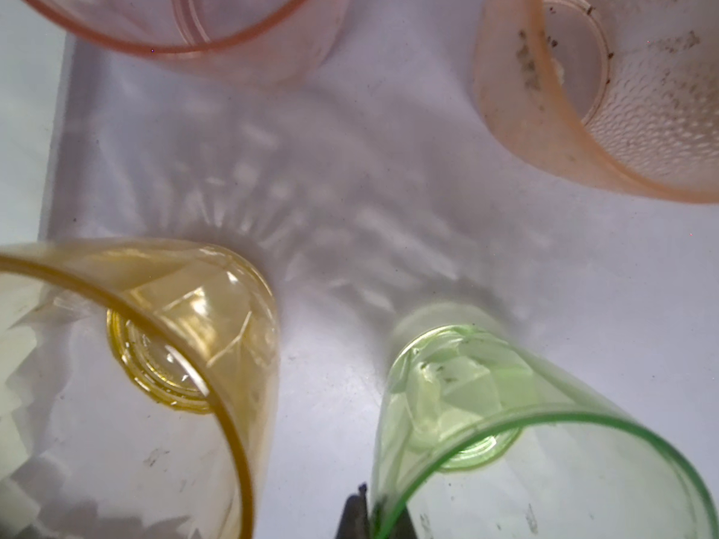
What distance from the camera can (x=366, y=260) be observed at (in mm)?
157

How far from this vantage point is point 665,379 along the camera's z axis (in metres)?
0.166

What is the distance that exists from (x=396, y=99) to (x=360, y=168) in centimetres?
2.5

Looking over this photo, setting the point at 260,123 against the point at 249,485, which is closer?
the point at 249,485

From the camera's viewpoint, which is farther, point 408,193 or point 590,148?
point 408,193

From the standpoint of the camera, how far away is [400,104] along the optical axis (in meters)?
0.145

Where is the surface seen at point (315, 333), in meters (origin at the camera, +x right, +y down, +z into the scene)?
(-0.017, 0.024, 0.162)

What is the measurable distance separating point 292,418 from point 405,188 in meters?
0.099

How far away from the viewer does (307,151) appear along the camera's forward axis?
148 mm

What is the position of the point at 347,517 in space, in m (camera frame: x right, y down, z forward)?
(-0.003, 0.048, 0.084)

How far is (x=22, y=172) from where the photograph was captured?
151 millimetres

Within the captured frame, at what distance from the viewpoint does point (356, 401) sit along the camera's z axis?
0.551 ft

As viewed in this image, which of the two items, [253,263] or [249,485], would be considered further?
[253,263]

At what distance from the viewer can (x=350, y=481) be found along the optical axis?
17.5 cm

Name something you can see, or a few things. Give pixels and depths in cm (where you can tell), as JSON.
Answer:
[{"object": "tray", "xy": [484, 243], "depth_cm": 15.5}, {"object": "green tumbler", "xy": [546, 494]}, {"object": "amber tumbler", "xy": [14, 430]}]

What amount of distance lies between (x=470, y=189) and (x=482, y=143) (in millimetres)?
16

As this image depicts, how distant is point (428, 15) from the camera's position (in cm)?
13.9

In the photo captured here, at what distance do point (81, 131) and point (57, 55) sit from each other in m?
0.025
